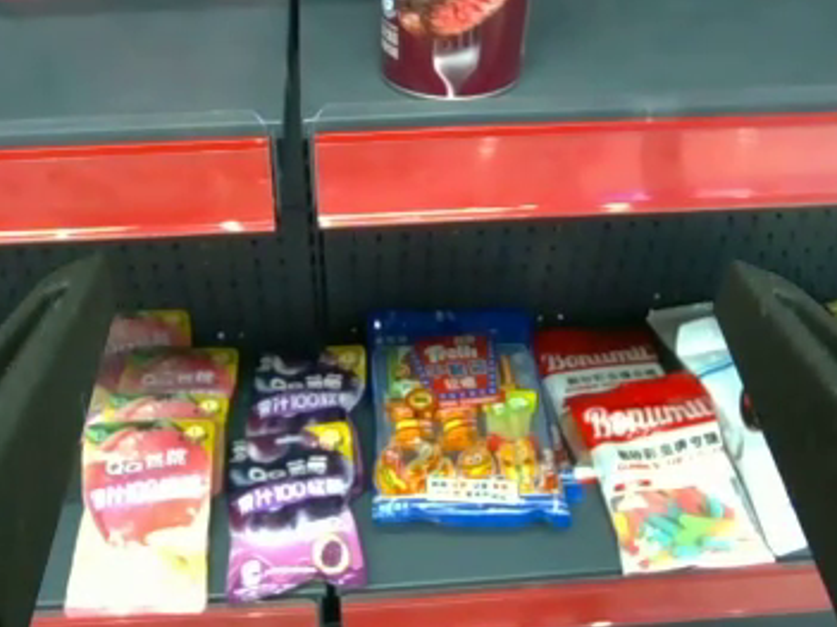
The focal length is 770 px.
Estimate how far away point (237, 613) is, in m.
0.596
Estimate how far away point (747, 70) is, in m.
0.350
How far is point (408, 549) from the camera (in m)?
0.626
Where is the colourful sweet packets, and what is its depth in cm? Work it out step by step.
Location: (470, 416)
Opposite edges: (375, 417), (547, 417)
Size in pixels = 547 - 375 = 172 px
Actual size ~ 15.4 cm
Depth = focal length * actual size / size in pixels = 770 * 15.4 / 172 = 68.9 cm
